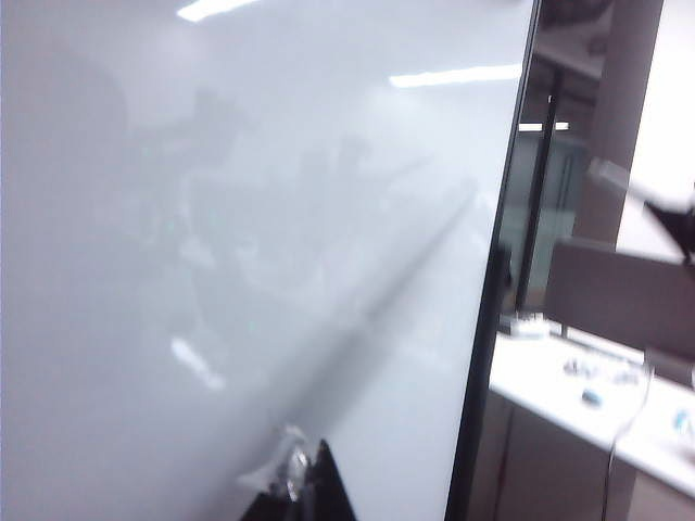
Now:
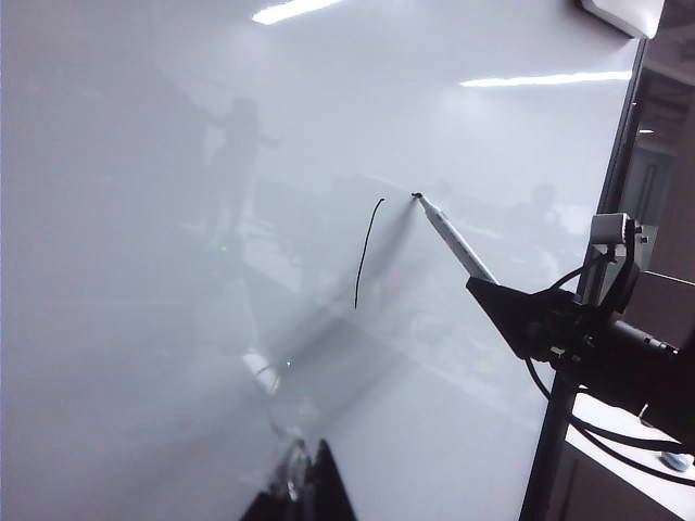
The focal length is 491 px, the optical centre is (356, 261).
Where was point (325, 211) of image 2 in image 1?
[273, 132]
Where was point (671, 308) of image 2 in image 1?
[588, 276]
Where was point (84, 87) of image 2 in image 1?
out of view
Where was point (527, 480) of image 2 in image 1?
[462, 399]
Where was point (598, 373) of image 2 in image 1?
moved
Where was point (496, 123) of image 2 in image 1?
[418, 67]
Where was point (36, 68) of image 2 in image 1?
out of view
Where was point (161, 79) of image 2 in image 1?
out of view
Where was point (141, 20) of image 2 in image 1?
out of view
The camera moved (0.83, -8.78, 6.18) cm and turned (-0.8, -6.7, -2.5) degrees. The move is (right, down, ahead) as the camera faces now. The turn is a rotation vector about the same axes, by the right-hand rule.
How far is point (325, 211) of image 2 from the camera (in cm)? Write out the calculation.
In image 1: (273, 132)
Lens distortion: small
Without the rotation = (273, 132) rotated by (0.8, 6.7, 2.5) degrees = (337, 124)
Disparity in y = 124 - 211 = -87 px
Pixels from centre = 124 - 261 = -137 px
Depth = (focal length · move down - pixels from centre · move ahead) / disparity = (491 · (-8.78) - (-137) · 6.18) / (-87) = (-4310.98 - (-846.66)) / (-87) = -3464.32 / (-87) = 39.8 cm
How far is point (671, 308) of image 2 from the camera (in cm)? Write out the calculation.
In image 1: (588, 276)
Lens distortion: small
Without the rotation = (588, 276) rotated by (0.8, 6.7, 2.5) degrees = (662, 282)
Disparity in y = 282 - 308 = -26 px
Pixels from centre = 282 - 261 = 21 px
Depth = (focal length · move down - pixels from centre · move ahead) / disparity = (491 · (-8.78) - 21 · 6.18) / (-26) = (-4310.98 - 129.78) / (-26) = -4440.76 / (-26) = 170.8 cm
